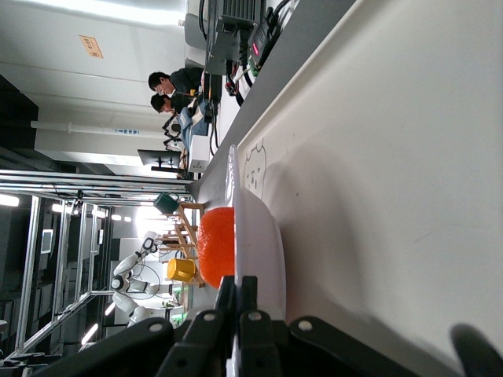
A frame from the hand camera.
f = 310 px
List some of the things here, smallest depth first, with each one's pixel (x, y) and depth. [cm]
orange fruit: [215, 235], 22.3 cm
black power adapter: [264, 37], 34.5 cm
yellow bucket: [179, 269], 92.4 cm
white box: [200, 145], 110.7 cm

